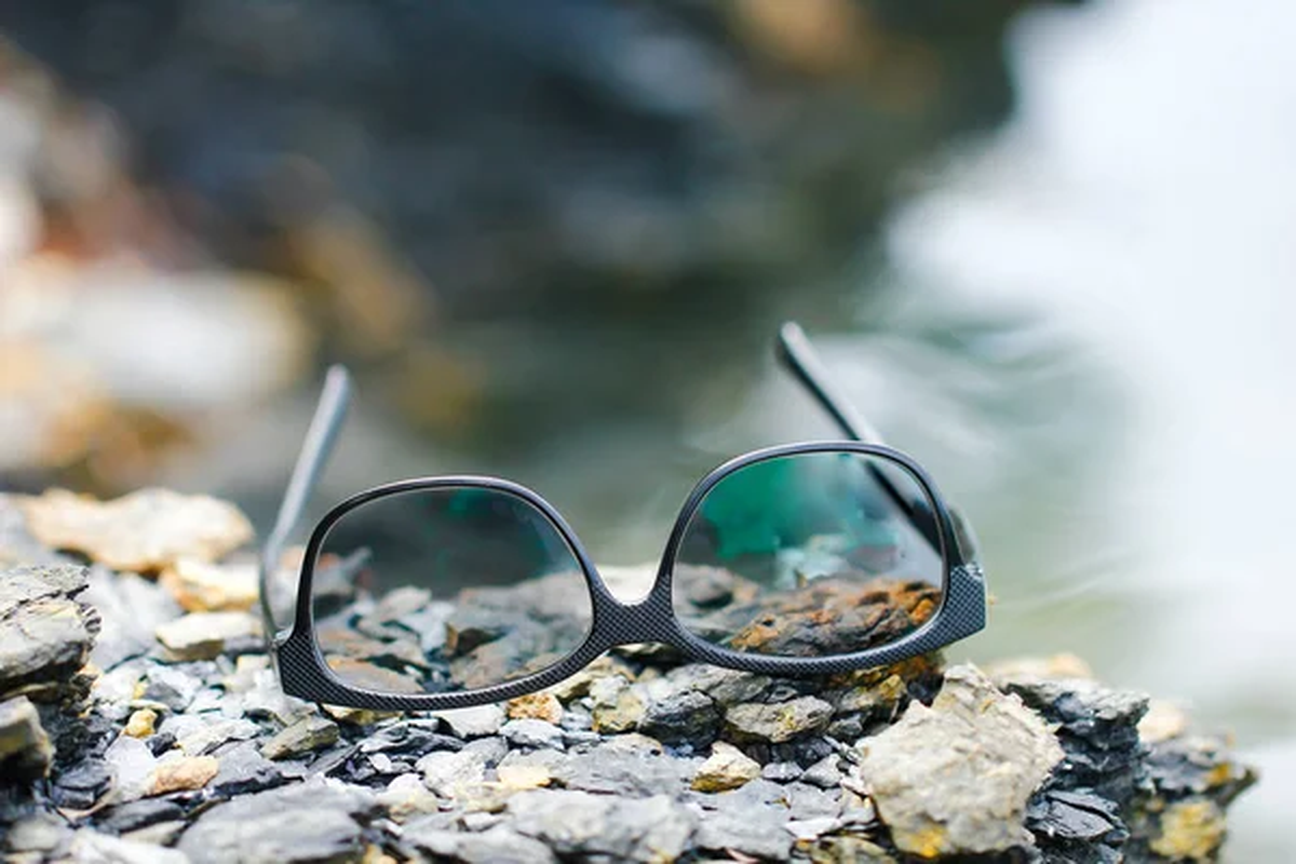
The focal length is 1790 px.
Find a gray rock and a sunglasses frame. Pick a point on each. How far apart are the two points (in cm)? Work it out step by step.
Gray rock: pixel (960, 770), depth ≈ 30.8 cm
Sunglasses frame: pixel (605, 610), depth ≈ 33.8 cm
Difference in the image plane ≈ 6.6 cm
Depth difference = 33.8 − 30.8 = 3.0 cm
Distance = √(difference in the image plane² + depth difference²) = √(6.6² + 3.0²) = 7.2 cm
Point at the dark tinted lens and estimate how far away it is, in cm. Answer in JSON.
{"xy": [448, 592], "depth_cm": 39.8}
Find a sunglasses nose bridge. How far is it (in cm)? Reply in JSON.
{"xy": [638, 621], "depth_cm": 33.8}
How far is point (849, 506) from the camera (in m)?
0.389
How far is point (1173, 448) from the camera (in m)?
0.577
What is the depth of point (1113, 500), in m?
0.538
